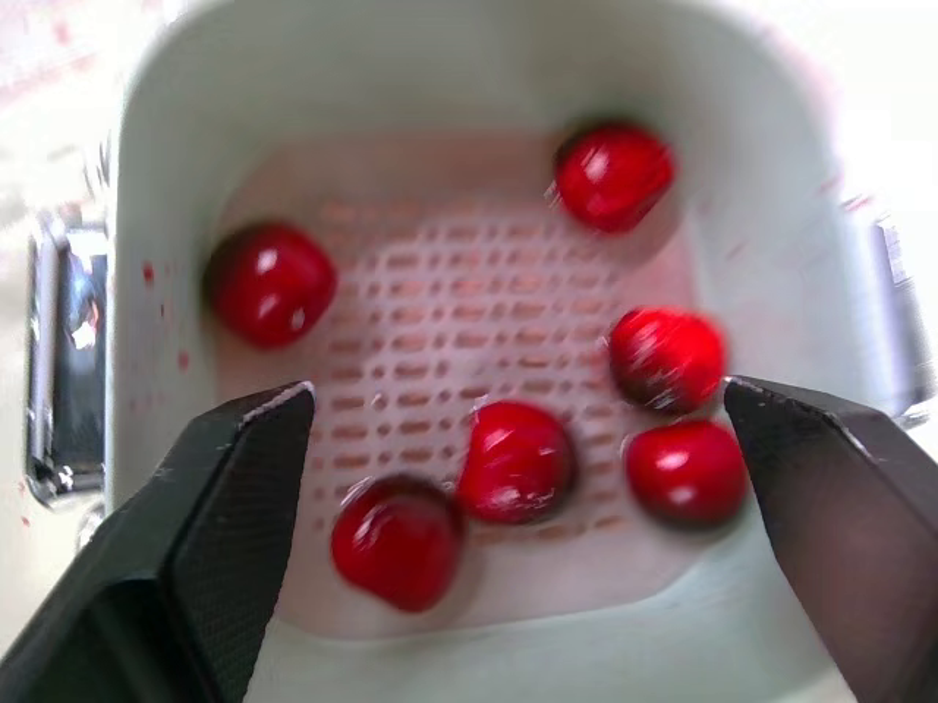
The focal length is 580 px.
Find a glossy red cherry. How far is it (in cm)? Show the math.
Pixel: (271, 281)
Opposite edges: (225, 240), (311, 326)
Size in pixels = √((311 − 225)² + (326 − 240)²) = 122 px
Actual size ≈ 2.9 cm
Depth = focal length × actual size / size in pixels = 580 × 2.9 / 122 = 13.8 cm
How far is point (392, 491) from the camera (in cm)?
13.8
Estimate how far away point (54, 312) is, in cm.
9.3
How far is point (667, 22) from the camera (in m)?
0.118
